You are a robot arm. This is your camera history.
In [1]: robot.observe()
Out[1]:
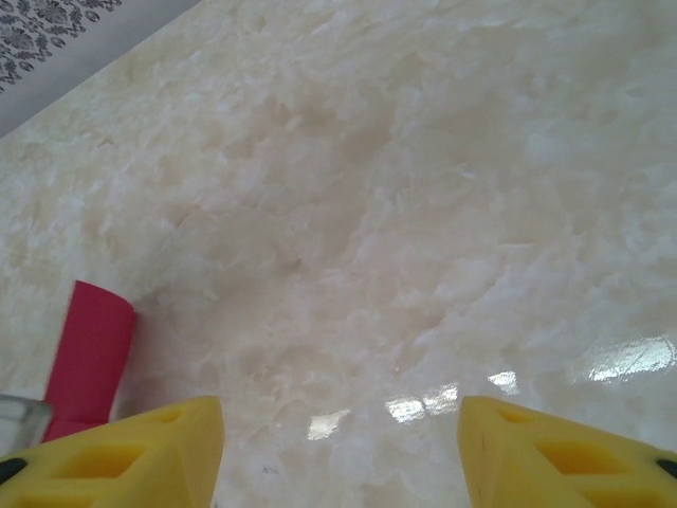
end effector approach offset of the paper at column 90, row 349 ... 18 centimetres
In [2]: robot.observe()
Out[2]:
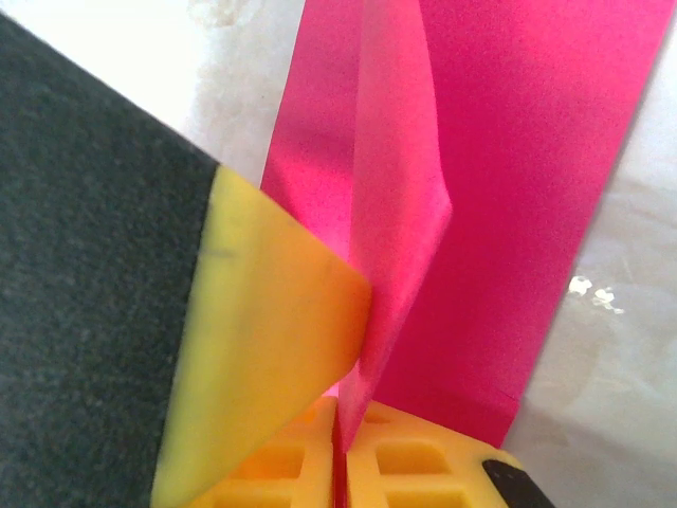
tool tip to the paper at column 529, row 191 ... 6 centimetres
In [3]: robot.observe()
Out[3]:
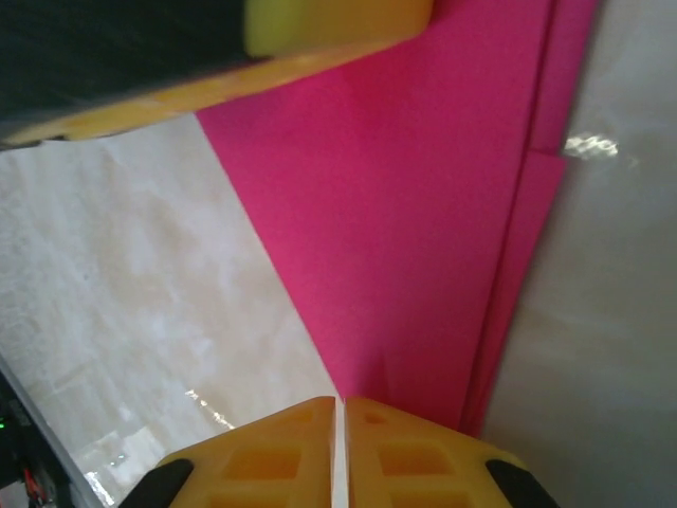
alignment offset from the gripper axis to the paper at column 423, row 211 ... right 1 centimetre; up 5 centimetres
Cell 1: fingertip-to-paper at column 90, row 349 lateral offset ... left 19 centimetres
